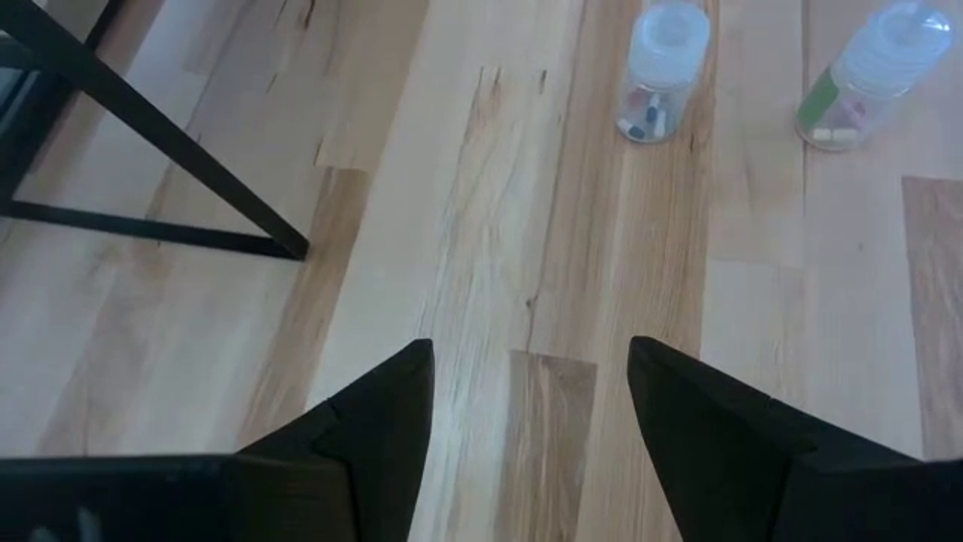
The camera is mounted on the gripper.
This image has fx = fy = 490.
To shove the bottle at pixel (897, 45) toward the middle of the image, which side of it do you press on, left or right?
right
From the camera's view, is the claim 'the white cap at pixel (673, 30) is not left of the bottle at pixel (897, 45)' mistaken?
yes
